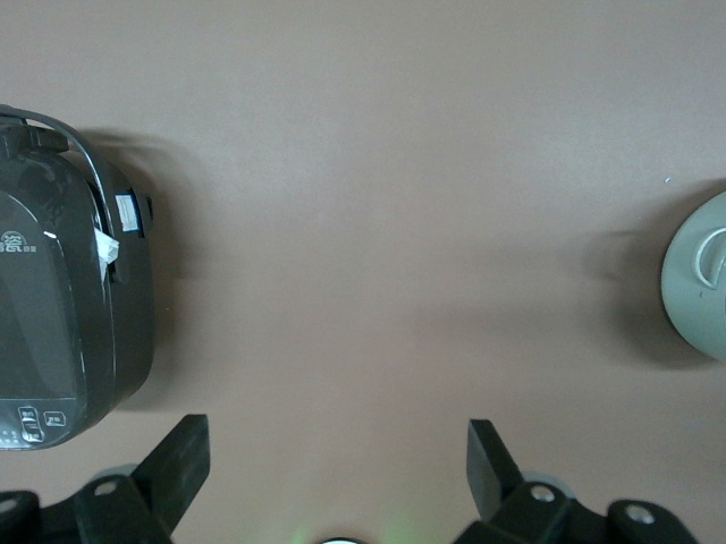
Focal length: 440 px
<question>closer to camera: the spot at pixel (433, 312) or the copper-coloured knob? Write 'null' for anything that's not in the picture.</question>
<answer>null</answer>
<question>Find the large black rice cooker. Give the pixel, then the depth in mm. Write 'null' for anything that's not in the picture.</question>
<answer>(56, 306), 461 millimetres</answer>
